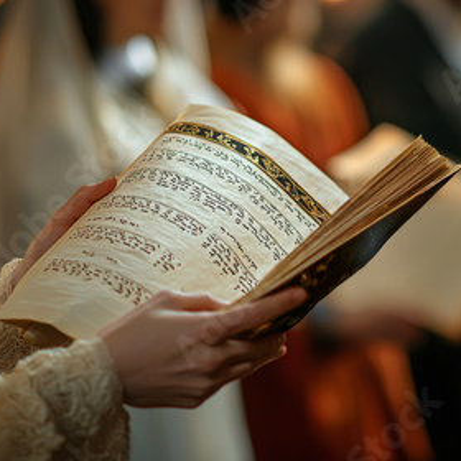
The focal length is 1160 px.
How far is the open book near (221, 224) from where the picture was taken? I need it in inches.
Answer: approx. 34.8 in
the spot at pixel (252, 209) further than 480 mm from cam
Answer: yes
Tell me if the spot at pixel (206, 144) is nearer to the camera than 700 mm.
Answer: no
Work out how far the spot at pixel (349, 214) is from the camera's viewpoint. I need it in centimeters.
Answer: approx. 82.0 cm
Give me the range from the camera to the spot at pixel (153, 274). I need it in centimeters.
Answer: approx. 85.3 cm
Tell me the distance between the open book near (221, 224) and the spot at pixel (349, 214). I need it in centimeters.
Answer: approx. 11.5 cm
